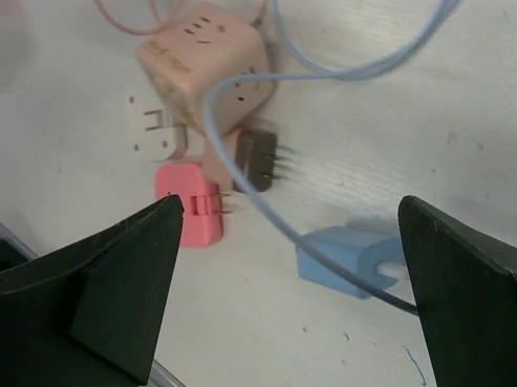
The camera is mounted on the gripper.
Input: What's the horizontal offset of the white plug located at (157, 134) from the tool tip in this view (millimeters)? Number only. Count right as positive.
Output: -105
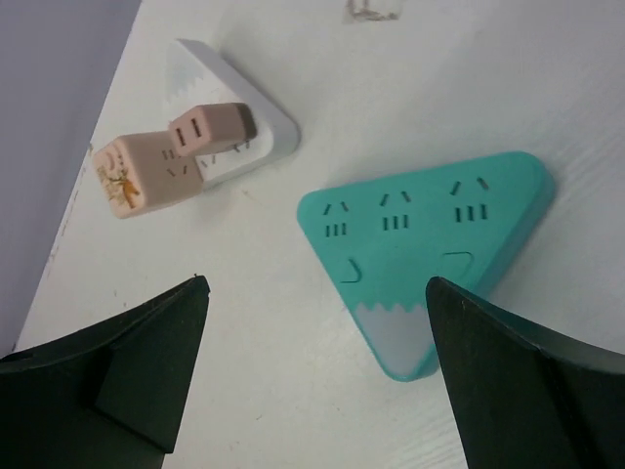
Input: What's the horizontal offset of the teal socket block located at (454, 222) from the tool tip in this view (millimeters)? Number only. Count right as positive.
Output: +69
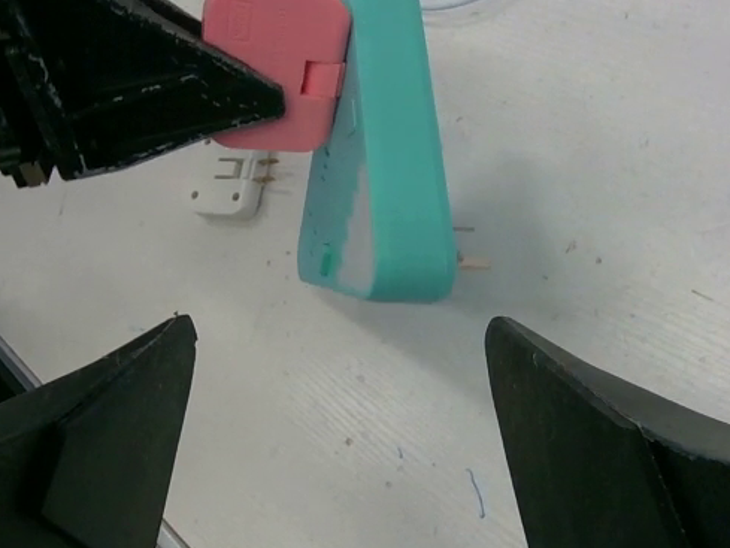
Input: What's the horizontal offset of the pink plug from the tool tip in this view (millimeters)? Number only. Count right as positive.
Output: -21
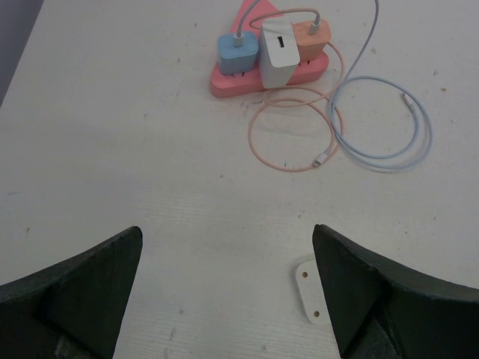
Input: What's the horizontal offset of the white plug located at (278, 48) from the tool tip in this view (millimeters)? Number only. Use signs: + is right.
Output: +45
